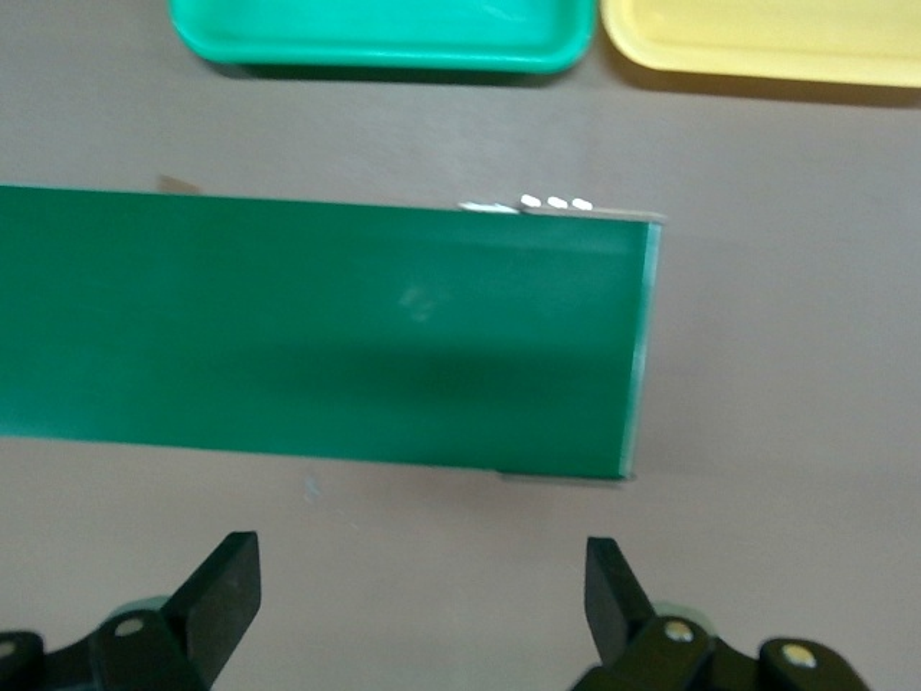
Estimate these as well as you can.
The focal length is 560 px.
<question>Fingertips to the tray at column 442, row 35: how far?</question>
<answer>approx. 31.7 cm</answer>
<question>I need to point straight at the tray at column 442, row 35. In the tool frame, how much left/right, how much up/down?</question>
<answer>0.1 cm left, 23.4 cm up</answer>
